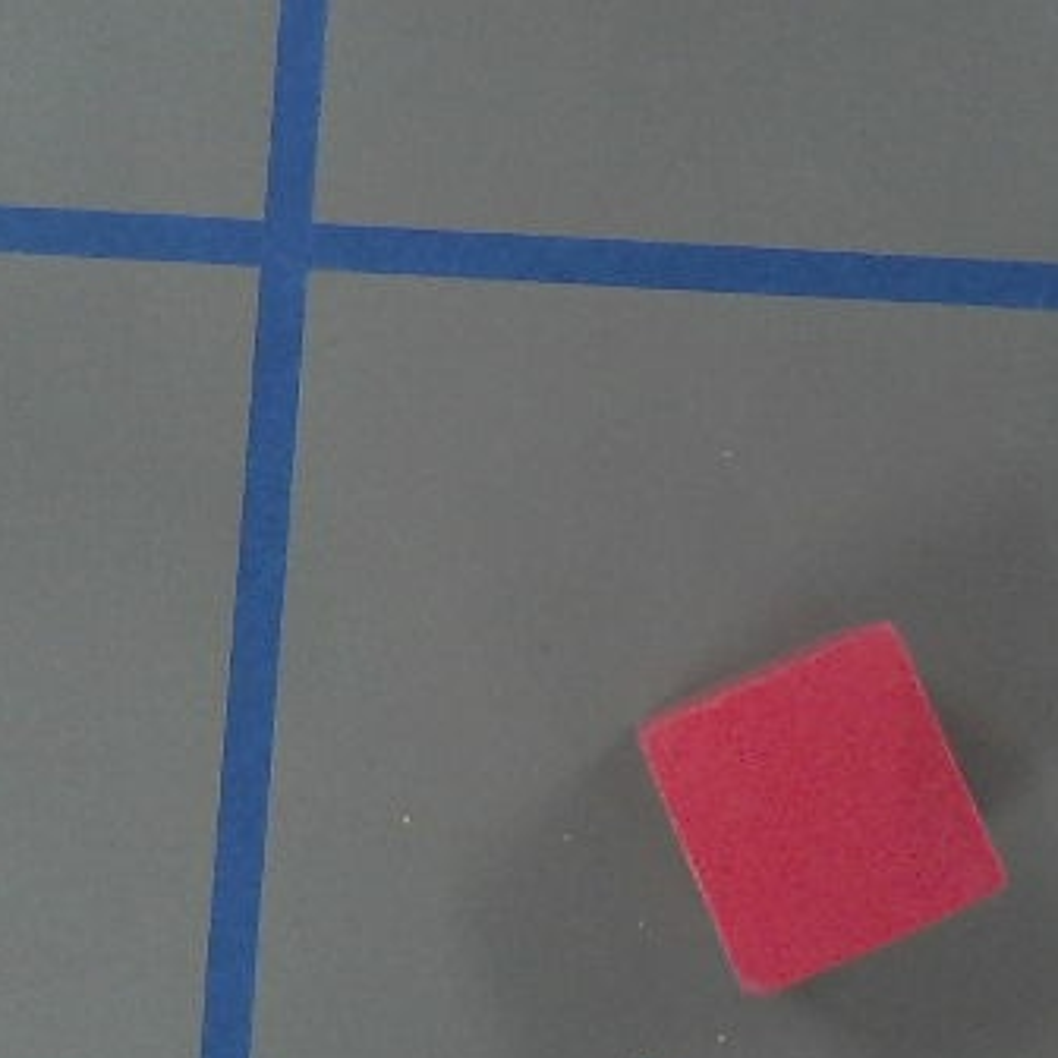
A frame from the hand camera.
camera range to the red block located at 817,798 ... 25.0 cm.
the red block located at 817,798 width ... 4.9 cm.
